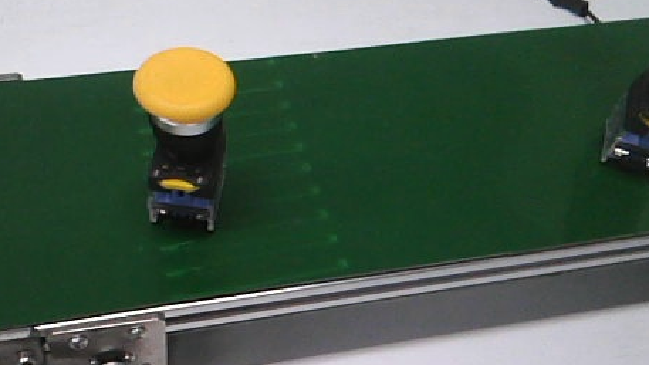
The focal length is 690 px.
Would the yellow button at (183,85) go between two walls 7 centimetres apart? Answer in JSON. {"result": true}
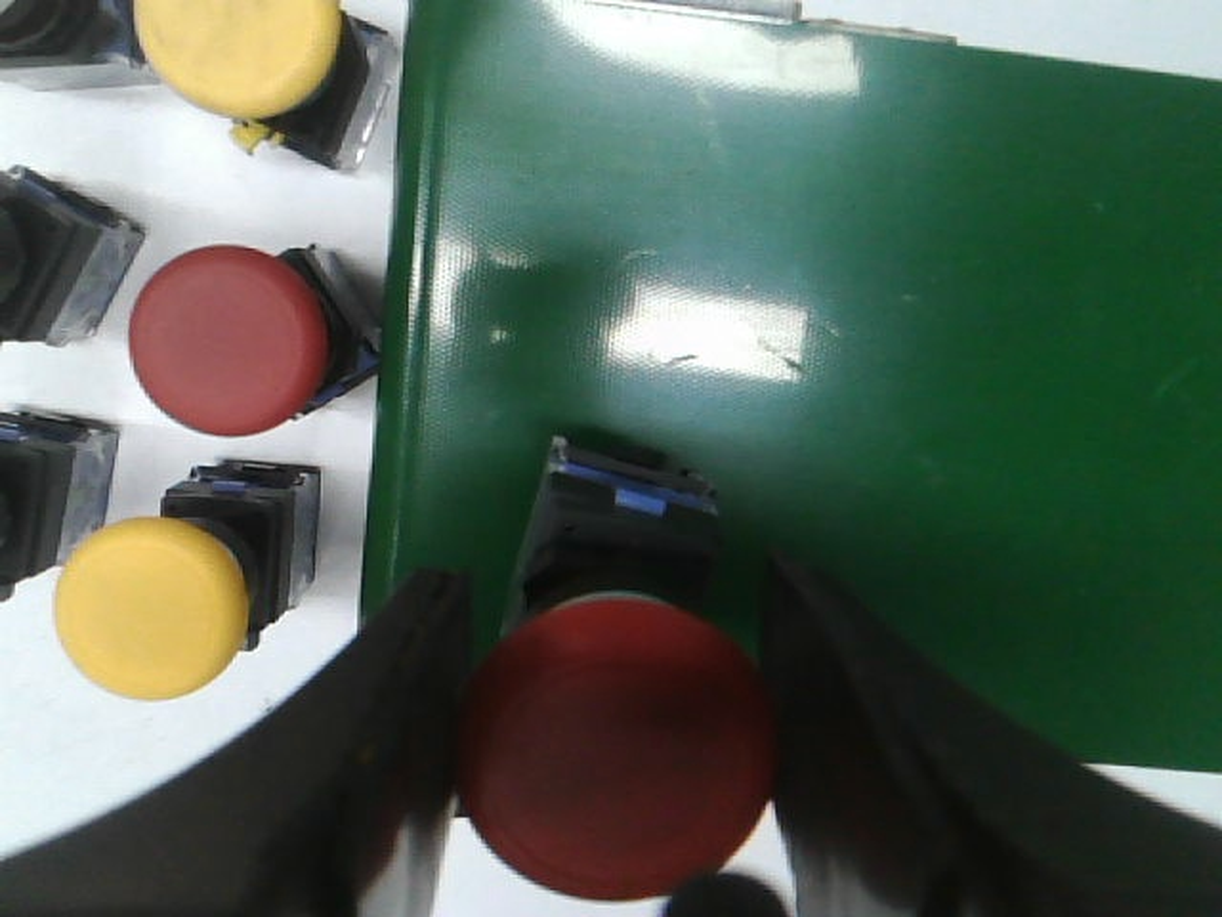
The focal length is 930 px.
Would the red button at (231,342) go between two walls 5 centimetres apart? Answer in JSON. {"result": true}
